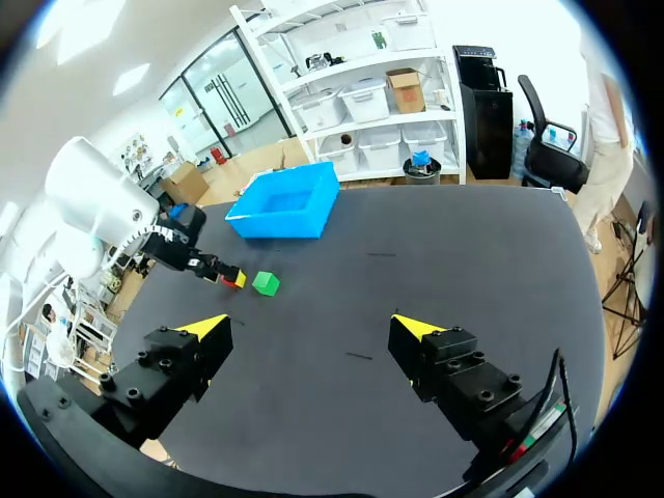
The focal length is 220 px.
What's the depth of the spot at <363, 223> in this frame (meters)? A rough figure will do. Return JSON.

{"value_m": 0.40}

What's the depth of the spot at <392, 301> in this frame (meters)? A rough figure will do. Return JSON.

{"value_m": 0.28}

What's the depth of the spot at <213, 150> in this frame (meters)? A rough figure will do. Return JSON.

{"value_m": 3.62}

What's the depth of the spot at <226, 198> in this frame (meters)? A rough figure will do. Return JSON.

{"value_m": 2.50}

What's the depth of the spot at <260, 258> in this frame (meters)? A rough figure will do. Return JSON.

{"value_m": 0.44}

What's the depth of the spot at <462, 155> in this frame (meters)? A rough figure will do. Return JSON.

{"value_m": 1.14}

